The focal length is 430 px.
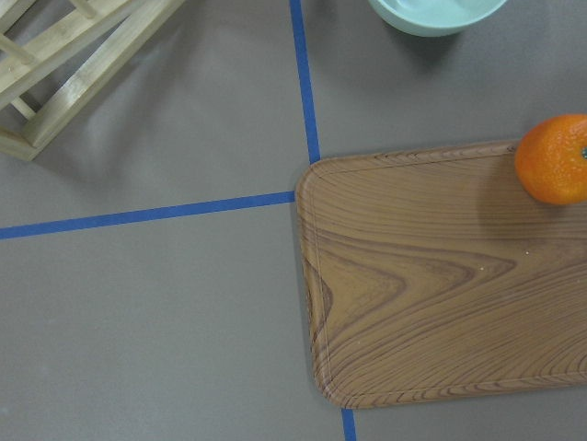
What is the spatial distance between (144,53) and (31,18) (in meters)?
0.112

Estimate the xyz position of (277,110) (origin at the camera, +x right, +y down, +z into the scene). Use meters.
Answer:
(-0.015, -0.099, 0.388)

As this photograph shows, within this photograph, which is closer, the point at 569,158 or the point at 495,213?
the point at 569,158

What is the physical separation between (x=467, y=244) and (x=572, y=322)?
11.2 centimetres

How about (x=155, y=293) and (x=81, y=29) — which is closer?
(x=81, y=29)

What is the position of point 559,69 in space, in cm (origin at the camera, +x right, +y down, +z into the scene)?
(24.1, -13.7, 38.6)

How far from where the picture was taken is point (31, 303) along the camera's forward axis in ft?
1.257

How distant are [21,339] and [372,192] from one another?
13.32 inches

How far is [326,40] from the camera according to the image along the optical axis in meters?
0.391

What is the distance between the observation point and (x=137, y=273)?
38.4 cm

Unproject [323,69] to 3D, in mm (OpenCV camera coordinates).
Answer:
(27, -137, 390)

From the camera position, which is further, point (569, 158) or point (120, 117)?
point (120, 117)

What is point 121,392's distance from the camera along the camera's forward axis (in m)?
0.379

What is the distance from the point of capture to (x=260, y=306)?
1.248ft

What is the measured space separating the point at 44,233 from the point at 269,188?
8.14 inches

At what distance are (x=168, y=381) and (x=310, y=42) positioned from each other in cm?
33.0

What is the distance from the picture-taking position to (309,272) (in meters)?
0.373

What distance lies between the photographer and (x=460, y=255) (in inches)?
14.56

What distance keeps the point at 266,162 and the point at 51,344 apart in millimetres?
252

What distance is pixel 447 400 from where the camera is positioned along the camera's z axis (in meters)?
0.374

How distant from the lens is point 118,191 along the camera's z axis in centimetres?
38.7
